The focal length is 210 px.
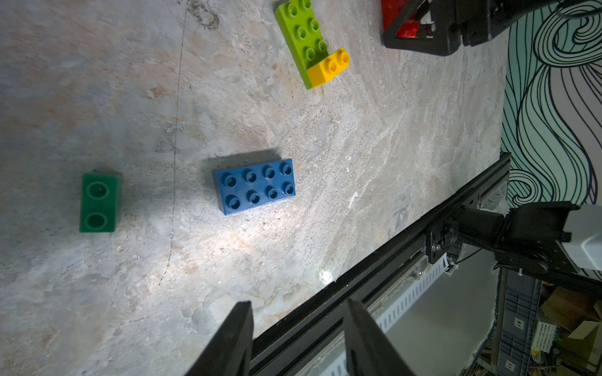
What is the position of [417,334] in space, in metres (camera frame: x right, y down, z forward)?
(0.222, 0.248, 0.391)

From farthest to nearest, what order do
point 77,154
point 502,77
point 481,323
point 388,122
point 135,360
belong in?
point 481,323
point 502,77
point 388,122
point 135,360
point 77,154

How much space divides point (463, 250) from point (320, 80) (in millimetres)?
464

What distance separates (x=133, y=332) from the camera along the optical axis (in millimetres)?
152

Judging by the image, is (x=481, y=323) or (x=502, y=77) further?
(x=481, y=323)

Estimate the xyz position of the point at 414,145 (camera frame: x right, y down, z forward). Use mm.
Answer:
(171, -64, 308)

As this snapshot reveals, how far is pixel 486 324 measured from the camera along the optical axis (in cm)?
62.3

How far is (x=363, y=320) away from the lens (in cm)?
7.8

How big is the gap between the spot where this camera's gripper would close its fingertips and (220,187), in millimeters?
96

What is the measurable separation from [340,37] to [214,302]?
0.860 feet

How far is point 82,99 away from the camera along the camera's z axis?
0.401 ft

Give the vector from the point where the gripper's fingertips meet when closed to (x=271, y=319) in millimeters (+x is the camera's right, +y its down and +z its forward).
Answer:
(-26, 71, 120)

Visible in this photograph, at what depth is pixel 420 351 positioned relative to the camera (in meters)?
0.41

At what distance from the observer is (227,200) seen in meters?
0.16

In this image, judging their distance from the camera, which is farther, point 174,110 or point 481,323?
point 481,323

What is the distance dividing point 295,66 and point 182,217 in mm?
154

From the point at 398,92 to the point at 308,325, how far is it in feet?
0.95

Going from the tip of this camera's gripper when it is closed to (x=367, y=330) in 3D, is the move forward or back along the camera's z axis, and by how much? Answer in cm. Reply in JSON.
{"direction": "back", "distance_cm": 2.2}

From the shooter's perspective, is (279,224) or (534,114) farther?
(534,114)

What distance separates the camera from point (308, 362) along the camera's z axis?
247mm

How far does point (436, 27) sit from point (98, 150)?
29.2cm

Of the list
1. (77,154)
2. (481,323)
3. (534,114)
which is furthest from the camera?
(481,323)

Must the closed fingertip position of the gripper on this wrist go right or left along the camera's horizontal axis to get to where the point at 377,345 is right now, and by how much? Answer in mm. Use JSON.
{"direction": "right", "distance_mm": 25}

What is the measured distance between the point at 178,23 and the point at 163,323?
0.20 m

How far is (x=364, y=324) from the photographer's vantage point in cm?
7.6

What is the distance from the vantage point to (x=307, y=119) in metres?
0.20

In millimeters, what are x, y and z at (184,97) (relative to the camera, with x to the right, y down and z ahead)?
(-80, -62, 149)
